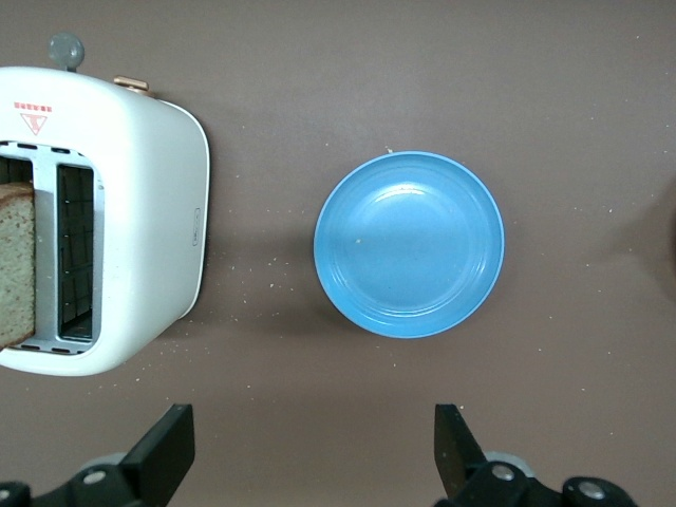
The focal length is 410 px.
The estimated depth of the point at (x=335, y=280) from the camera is 44.4 cm.
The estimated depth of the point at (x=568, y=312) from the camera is 47.0 cm.
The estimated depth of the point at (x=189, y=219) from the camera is 38.0 cm.
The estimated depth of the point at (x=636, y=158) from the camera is 43.6 cm.
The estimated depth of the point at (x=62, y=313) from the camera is 31.0 cm.
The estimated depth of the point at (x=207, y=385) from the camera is 48.3 cm.
